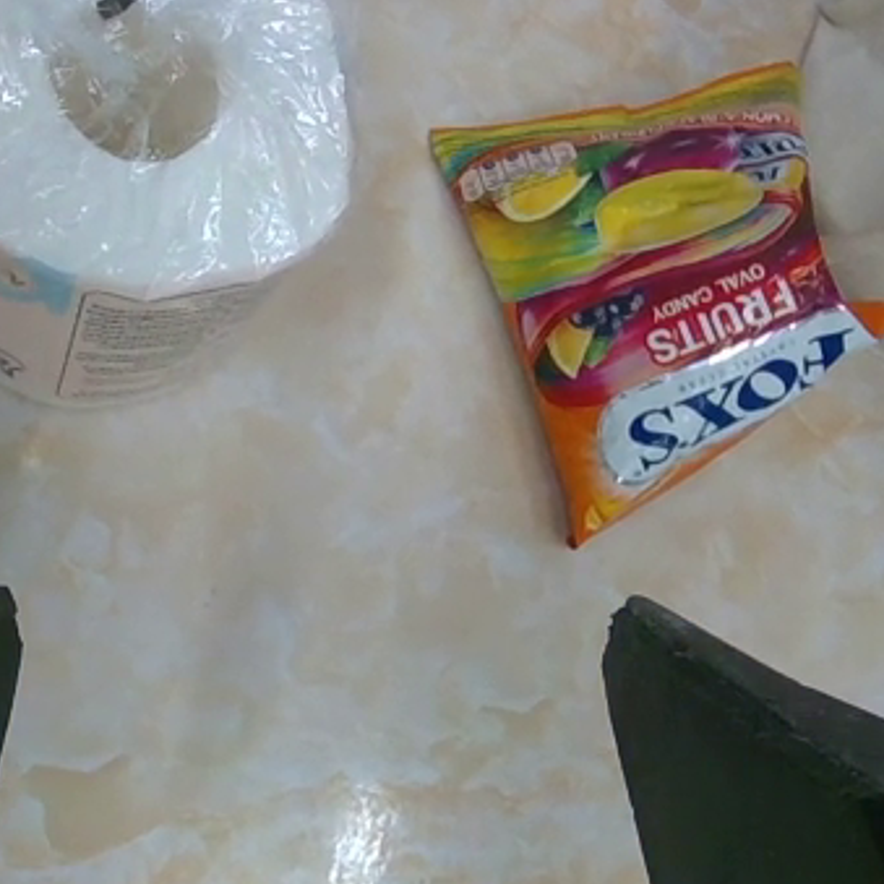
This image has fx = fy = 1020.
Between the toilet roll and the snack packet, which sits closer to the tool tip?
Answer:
the toilet roll
